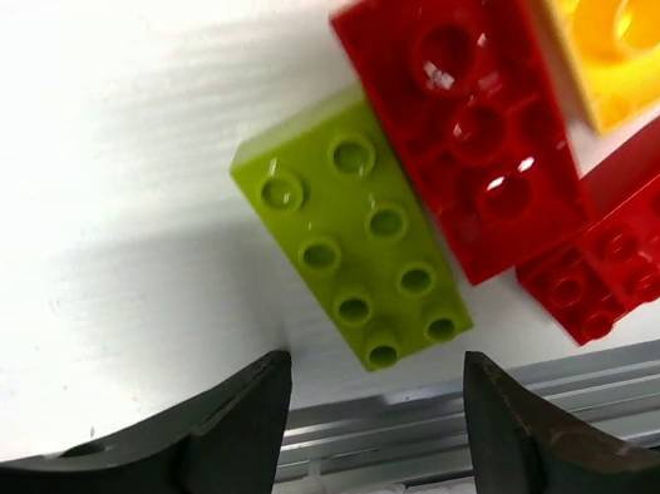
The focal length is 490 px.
Tap the yellow brick near (640, 50) on its left side, camera view. Does the yellow brick near (640, 50) end up closer or farther, relative to the lime green brick near (351, 232)? farther
Treated as a south-up map, would the yellow brick near (640, 50) lie to the south of the long red brick near (471, 132)? yes
If you sort the lime green brick near (351, 232) and the yellow brick near (640, 50) by x ascending, which is at index 0, the yellow brick near (640, 50) or the lime green brick near (351, 232)? the lime green brick
